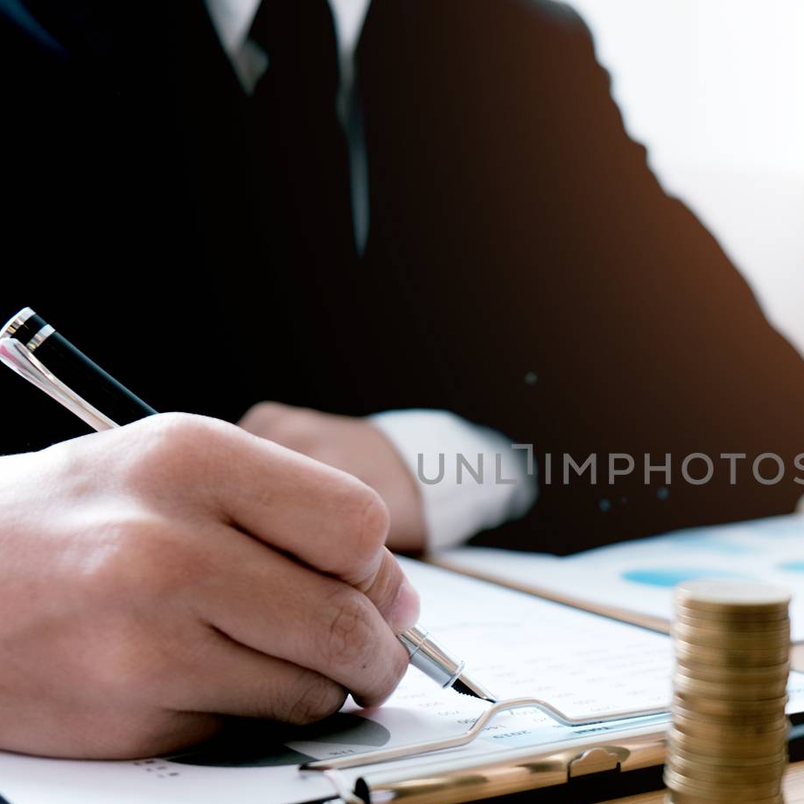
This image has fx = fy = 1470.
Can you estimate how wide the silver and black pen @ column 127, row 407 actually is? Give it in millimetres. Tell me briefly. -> The estimated width of the silver and black pen @ column 127, row 407 is 11 mm.
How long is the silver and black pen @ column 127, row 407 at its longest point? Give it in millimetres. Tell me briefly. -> The longest visible dimension of the silver and black pen @ column 127, row 407 is 146 mm.
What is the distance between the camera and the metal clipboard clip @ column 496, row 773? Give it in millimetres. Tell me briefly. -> The metal clipboard clip @ column 496, row 773 sits 316 mm from the camera.
